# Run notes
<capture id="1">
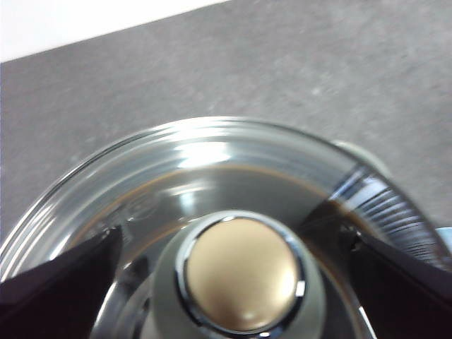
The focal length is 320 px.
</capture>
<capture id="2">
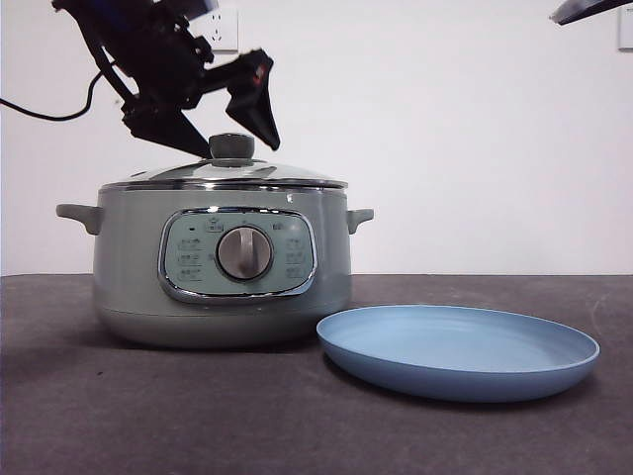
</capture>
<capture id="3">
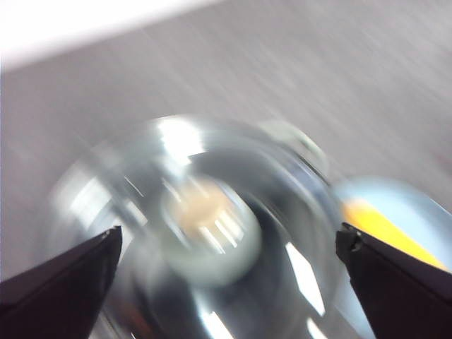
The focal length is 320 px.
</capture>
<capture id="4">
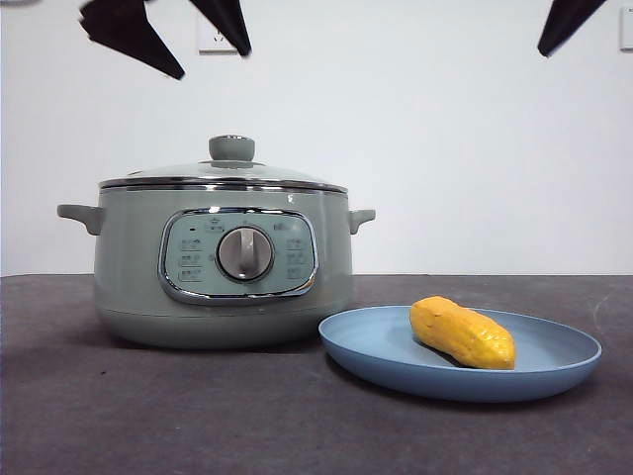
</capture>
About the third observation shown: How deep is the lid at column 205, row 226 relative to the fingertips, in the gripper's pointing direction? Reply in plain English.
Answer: 9.2 cm in the pointing direction.
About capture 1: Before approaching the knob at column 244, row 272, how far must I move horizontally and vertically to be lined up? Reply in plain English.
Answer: Approximately 0.5 cm right and 0.1 cm down.
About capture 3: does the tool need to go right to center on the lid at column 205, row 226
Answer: No
